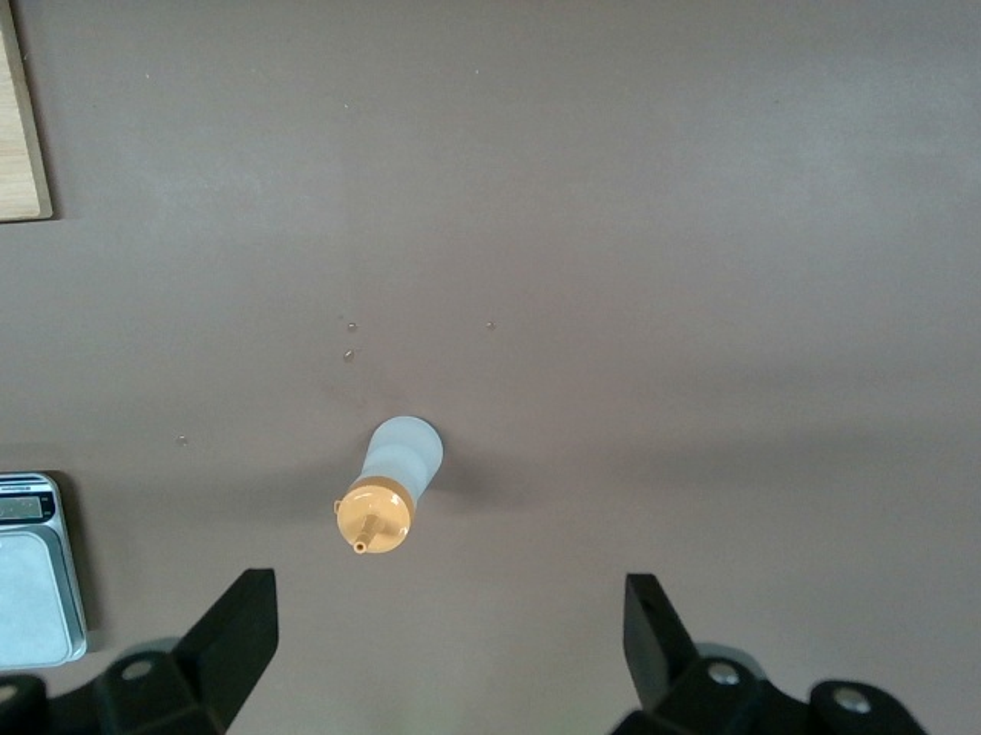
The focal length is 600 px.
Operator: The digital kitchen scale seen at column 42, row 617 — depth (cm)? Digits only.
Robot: 58.0
